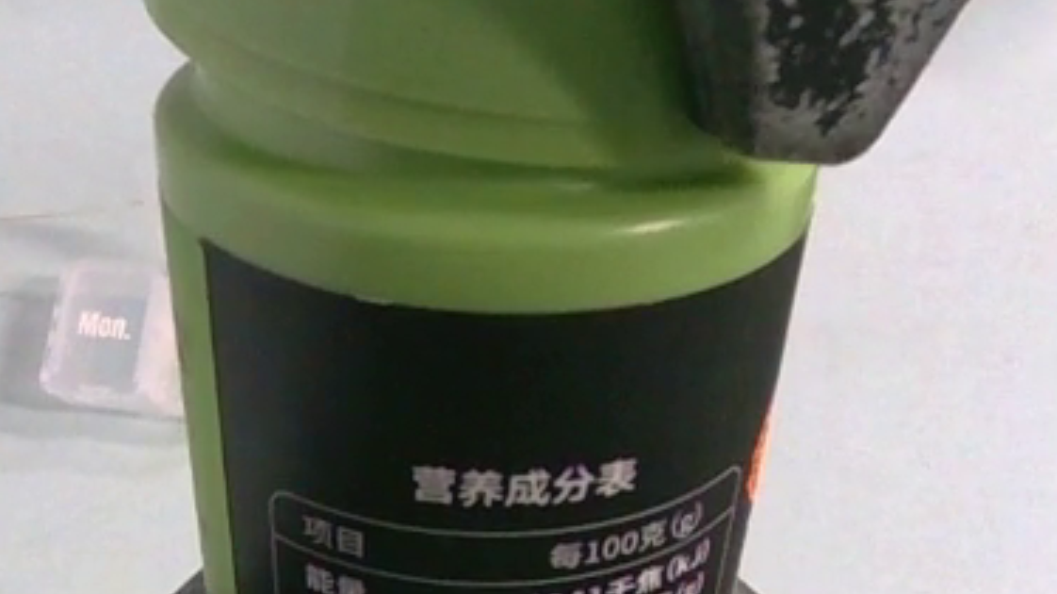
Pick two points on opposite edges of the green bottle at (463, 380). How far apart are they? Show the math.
Actual span: about 4.4 cm
Edge pixels: (188, 407), (782, 349)
Span in pixels = sqrt((782 - 188)^2 + (407 - 349)^2) = 597 px
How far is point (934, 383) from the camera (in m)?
0.34
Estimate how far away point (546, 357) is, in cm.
7.7
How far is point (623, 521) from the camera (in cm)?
8.7
